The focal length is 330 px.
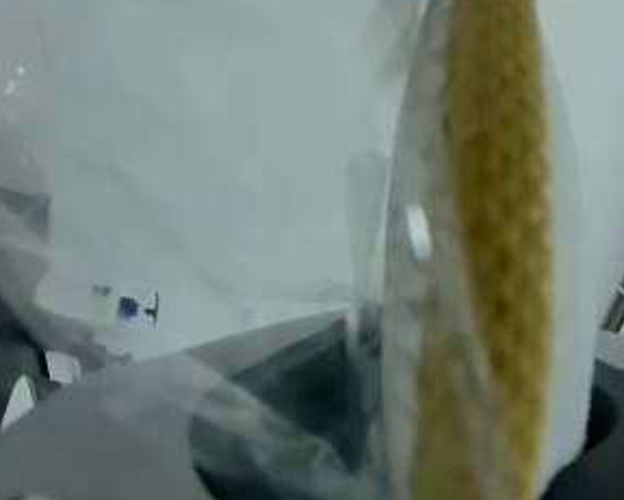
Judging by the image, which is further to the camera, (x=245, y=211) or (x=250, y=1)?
(x=245, y=211)

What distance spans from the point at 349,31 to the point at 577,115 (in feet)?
2.114

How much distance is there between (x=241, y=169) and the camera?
0.472 meters

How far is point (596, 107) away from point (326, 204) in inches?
30.86

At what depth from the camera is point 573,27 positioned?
453 millimetres

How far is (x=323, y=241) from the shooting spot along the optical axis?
554 mm

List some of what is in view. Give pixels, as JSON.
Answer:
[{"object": "slipper", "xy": [488, 252]}]

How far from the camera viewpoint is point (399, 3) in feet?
1.242

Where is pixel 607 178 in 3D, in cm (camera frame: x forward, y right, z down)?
(74.2, 92.5, -17.8)

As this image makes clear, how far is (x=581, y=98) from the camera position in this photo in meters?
0.559

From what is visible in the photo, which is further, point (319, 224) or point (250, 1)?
point (319, 224)

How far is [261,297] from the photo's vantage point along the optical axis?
578mm

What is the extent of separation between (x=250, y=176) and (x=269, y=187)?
0.106 ft

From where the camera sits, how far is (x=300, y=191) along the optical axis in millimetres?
502

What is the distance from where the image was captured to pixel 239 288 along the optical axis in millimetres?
568

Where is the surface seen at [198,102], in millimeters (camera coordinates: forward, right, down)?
(413, -157, -179)

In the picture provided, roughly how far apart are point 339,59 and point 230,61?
148 millimetres
